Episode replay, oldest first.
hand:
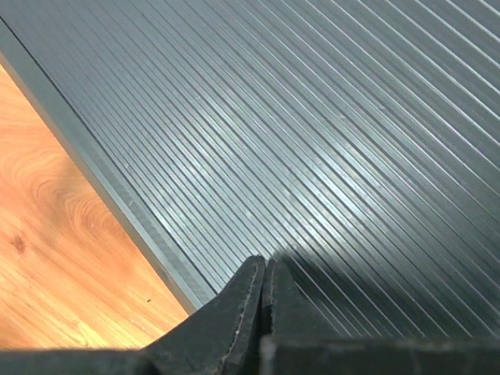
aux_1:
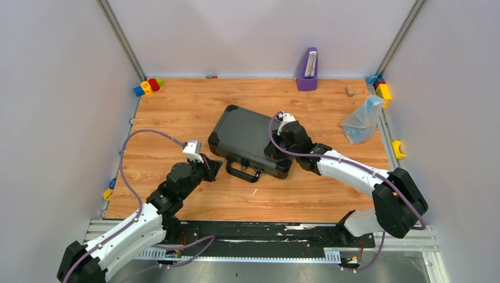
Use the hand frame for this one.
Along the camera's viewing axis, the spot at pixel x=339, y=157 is 14.1 cm out.
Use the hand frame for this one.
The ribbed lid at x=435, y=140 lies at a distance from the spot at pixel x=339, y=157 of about 2.9 cm.
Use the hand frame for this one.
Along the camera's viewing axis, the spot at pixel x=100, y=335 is 32.6 cm out.
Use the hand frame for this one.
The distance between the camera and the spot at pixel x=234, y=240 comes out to 15.8 cm.
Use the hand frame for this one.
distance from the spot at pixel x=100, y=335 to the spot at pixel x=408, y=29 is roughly 28.7 cm
